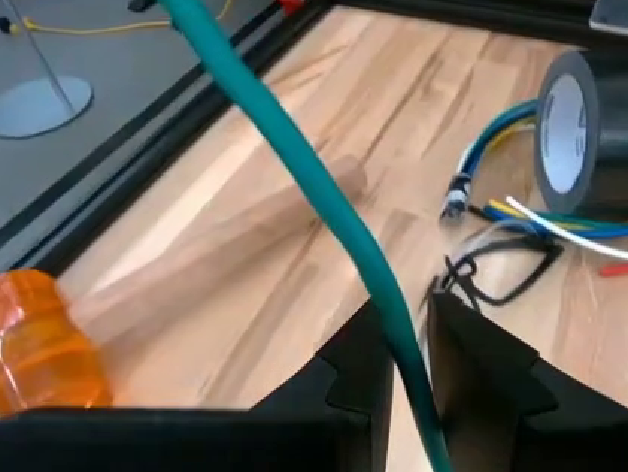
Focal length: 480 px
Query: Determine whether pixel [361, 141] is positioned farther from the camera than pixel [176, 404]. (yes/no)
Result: Yes.
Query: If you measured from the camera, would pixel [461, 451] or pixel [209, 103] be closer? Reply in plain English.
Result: Weighing pixel [461, 451] against pixel [209, 103] for camera distance, the nearer is pixel [461, 451].
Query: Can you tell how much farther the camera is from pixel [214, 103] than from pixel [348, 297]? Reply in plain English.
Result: Along the depth axis, pixel [214, 103] lies beyond pixel [348, 297] by 13.1 centimeters.
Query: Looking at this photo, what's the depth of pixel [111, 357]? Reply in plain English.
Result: Looking through the camera, pixel [111, 357] is about 28.8 centimeters away.
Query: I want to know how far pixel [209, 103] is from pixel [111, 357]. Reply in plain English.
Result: A string stretched from pixel [209, 103] to pixel [111, 357] would measure 23.7 centimeters.
